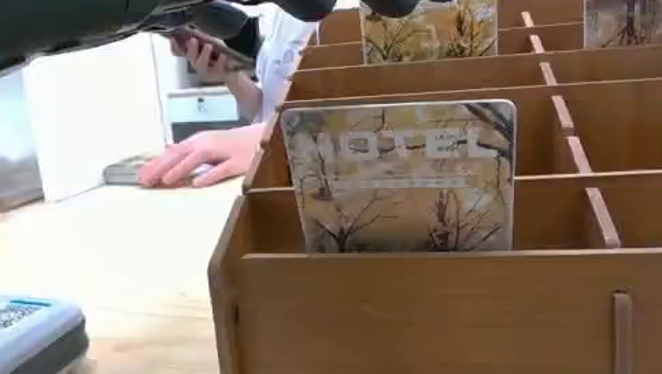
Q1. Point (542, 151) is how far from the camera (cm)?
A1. 19.3

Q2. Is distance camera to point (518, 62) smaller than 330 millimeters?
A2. Yes.

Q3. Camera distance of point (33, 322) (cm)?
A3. 21.1

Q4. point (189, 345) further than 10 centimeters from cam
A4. Yes.

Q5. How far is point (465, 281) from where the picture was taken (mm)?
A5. 137

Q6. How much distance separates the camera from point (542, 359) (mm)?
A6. 138

